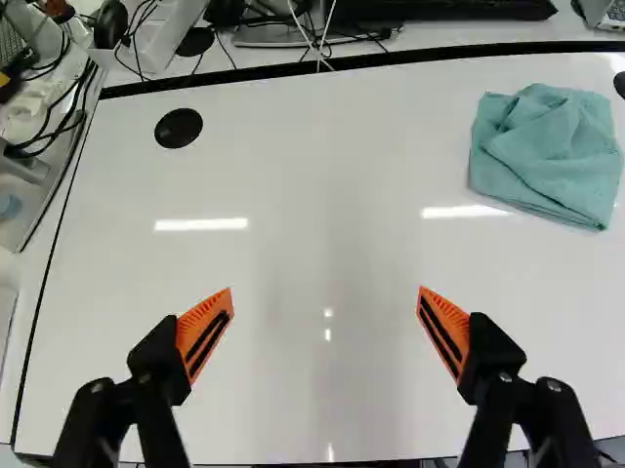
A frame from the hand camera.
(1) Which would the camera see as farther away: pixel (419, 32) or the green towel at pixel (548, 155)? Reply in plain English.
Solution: I think pixel (419, 32).
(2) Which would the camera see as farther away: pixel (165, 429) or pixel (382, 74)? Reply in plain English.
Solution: I think pixel (382, 74).
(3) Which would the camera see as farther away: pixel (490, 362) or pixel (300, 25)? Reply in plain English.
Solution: I think pixel (300, 25).
